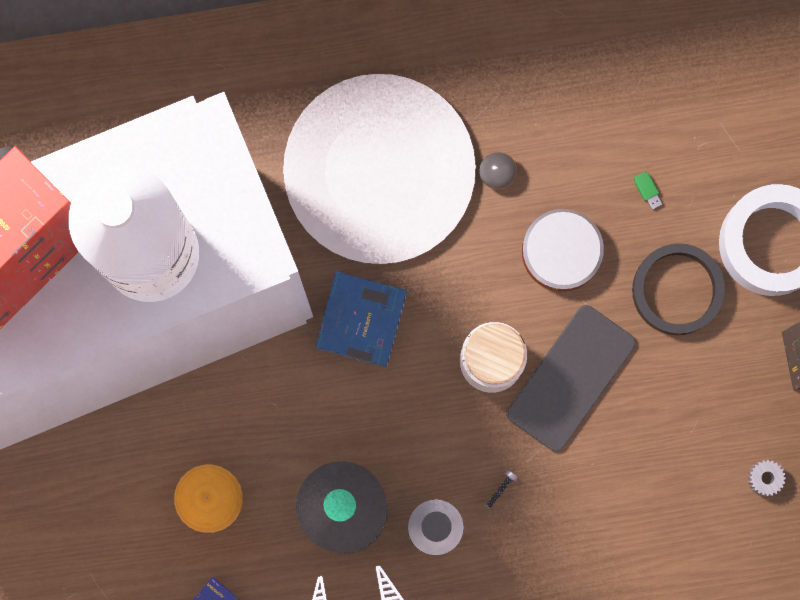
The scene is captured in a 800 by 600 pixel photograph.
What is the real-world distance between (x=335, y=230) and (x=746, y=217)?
0.432 m

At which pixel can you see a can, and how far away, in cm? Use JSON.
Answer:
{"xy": [562, 250], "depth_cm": 276.5}

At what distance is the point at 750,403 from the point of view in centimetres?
278.4

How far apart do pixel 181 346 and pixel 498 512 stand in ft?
1.434

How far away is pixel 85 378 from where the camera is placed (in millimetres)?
2461

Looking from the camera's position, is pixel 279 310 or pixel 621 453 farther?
pixel 621 453

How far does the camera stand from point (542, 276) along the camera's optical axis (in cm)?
276.2

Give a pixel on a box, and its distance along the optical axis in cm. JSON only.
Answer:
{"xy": [361, 319], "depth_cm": 276.5}

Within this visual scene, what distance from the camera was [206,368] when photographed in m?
2.787

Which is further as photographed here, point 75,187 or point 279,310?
point 279,310

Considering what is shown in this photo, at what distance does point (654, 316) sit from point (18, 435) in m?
0.674

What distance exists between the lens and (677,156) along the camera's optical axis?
110.64 inches

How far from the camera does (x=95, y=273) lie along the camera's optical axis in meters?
2.352

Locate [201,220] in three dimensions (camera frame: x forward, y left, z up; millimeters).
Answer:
(2356, 178, 71)

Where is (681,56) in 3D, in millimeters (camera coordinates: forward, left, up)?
(2821, -302, 261)

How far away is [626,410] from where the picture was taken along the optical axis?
9.132 feet

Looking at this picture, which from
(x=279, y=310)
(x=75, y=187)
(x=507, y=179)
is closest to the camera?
(x=75, y=187)

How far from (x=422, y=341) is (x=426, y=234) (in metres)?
0.113

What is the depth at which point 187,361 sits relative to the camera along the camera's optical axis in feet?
8.793
